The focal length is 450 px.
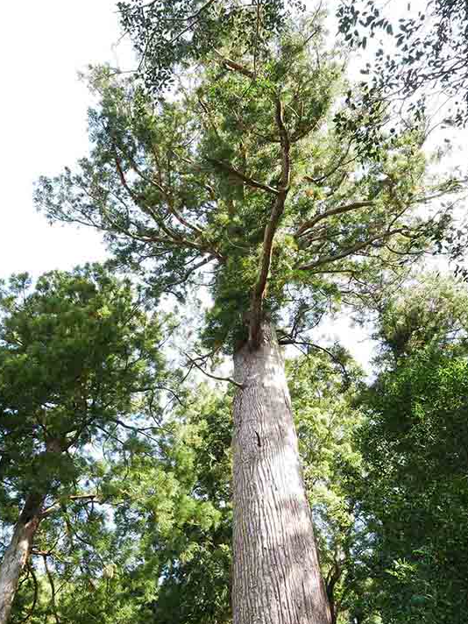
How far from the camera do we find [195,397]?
9999 mm

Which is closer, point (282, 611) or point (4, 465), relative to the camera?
point (282, 611)

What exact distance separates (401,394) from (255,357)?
5.81 ft

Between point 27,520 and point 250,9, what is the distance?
735 cm

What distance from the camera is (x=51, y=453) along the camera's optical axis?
563 centimetres

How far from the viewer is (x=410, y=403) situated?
499 centimetres

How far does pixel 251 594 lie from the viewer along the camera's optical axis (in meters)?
2.79

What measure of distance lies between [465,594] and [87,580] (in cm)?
530

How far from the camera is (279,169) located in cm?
627

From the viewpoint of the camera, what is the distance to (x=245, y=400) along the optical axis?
172 inches

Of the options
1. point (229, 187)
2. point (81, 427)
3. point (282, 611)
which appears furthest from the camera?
point (81, 427)

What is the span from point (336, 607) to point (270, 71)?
859 cm

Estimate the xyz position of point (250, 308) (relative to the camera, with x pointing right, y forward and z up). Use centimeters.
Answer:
(17, 484, 3)

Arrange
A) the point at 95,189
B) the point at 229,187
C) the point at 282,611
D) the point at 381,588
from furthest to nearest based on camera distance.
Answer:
the point at 95,189, the point at 229,187, the point at 381,588, the point at 282,611

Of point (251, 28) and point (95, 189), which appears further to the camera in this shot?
point (95, 189)

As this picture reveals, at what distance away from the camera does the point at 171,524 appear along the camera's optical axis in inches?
230

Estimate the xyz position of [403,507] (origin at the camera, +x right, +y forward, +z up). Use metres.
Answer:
(1.46, 3.82, -1.68)

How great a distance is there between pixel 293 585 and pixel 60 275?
21.7 ft

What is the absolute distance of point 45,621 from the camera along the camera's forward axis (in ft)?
20.6

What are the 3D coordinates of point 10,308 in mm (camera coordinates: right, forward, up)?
(-3518, 7000, 60)

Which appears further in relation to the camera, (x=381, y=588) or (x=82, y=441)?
(x=82, y=441)

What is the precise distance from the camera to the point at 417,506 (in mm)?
3735

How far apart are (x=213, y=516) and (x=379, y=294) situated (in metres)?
4.75
